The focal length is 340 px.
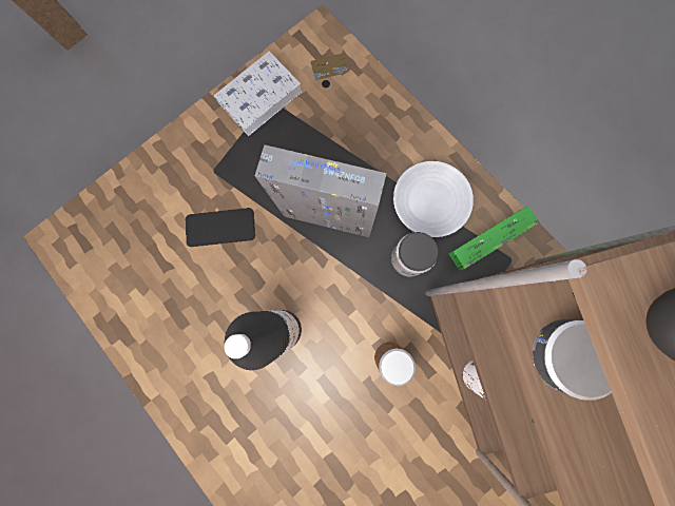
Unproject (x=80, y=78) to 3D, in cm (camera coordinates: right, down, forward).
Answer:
(-117.3, -79.8, 157.3)

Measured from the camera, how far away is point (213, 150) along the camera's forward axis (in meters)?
0.829

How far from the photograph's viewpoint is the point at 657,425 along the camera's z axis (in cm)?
24.6

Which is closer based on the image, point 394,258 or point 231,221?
point 394,258

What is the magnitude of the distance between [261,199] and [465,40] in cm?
133.4

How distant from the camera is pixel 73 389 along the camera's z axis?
4.474ft

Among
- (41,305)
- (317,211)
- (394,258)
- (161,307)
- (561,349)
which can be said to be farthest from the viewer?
(41,305)

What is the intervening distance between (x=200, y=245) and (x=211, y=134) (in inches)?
10.80

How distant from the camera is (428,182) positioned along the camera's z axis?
79.4cm

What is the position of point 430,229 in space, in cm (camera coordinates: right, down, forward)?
(20.8, -5.3, 76.8)

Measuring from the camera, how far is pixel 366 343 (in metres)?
0.749

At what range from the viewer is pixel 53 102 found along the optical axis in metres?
1.559

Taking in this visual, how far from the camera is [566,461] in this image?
0.392 m

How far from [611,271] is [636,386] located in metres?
0.084

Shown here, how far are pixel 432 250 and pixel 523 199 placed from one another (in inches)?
38.45

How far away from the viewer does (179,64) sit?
5.142 ft

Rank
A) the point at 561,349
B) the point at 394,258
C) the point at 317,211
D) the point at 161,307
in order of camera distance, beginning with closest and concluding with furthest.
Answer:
1. the point at 561,349
2. the point at 317,211
3. the point at 394,258
4. the point at 161,307

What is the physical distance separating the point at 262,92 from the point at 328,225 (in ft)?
1.175

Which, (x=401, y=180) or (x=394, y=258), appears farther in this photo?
(x=401, y=180)

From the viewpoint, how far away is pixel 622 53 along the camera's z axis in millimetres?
1504

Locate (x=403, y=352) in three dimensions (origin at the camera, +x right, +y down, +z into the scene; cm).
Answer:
(12.0, 18.1, 62.6)

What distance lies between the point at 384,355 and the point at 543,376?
28.2 cm

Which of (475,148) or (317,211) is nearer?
(317,211)
